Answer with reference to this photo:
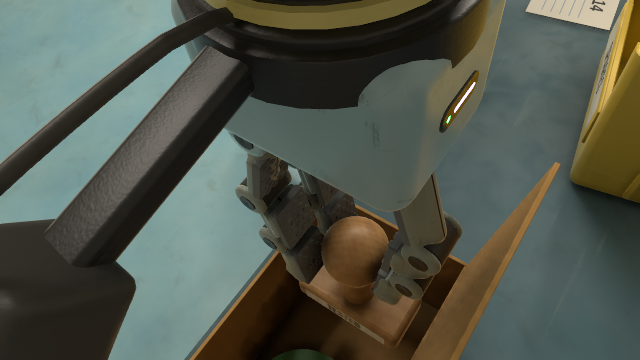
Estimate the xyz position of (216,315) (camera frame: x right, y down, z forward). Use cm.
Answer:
(-24.3, 31.8, 112.0)

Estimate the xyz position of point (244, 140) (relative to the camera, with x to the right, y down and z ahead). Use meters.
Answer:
(-0.023, -0.012, 0.146)

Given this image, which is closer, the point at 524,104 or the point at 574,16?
the point at 524,104

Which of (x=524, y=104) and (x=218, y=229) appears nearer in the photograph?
(x=524, y=104)

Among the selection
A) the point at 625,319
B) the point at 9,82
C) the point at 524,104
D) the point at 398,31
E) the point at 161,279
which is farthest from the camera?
the point at 9,82

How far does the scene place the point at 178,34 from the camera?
80 mm

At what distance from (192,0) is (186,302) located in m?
1.138

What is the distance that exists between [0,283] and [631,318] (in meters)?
0.338

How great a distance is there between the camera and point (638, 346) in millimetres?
287

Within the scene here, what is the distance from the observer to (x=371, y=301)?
251 mm

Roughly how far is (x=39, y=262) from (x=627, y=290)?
0.339 meters

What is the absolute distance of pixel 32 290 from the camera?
2.78 inches

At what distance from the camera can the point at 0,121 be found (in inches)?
61.89

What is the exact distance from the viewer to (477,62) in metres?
0.112

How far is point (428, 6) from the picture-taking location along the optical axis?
0.283 ft

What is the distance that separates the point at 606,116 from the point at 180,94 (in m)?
0.288

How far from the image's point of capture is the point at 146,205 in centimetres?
8.5

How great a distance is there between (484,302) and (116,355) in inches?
45.00

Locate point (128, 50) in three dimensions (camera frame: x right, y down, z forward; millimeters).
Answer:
(-689, -466, 1718)

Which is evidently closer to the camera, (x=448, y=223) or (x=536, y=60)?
(x=448, y=223)

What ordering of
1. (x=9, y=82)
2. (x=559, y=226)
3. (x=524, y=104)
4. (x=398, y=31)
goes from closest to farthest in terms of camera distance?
1. (x=398, y=31)
2. (x=559, y=226)
3. (x=524, y=104)
4. (x=9, y=82)

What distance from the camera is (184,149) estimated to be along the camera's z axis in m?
0.087
